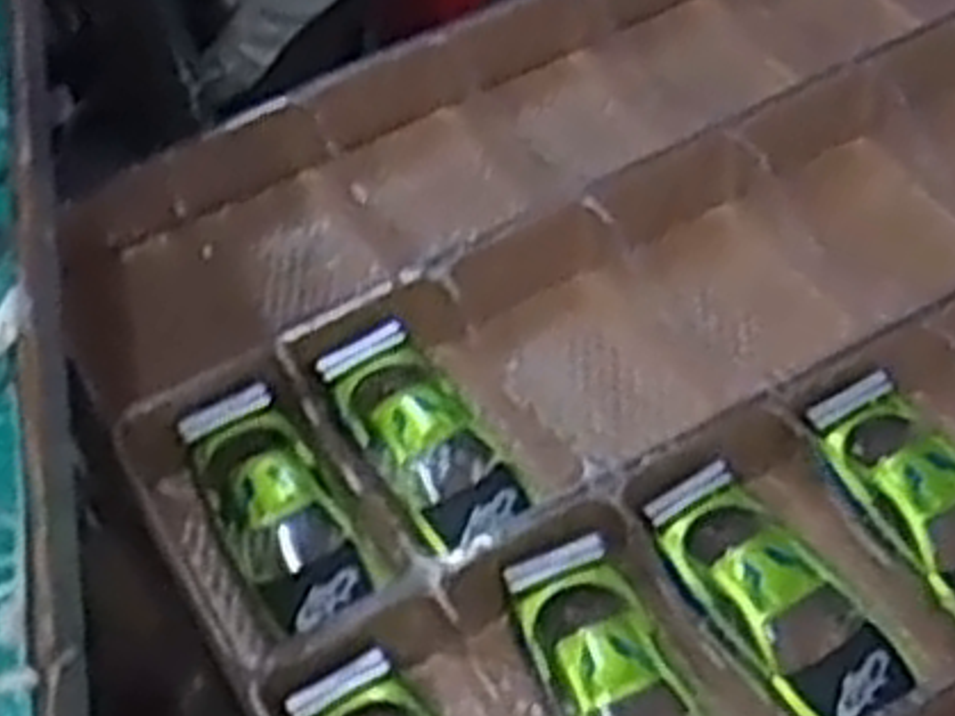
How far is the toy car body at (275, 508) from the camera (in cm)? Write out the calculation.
Edge pixels: (219, 397), (330, 619)
Actual size ≈ 10.6 cm
Apparent size = √((330 - 219)² + (619 - 397)²) = 248 px
Focal length ≈ 1640 px
Depth = focal length · actual size / apparent size = 1640 · 10.6 / 248 = 70.1 cm
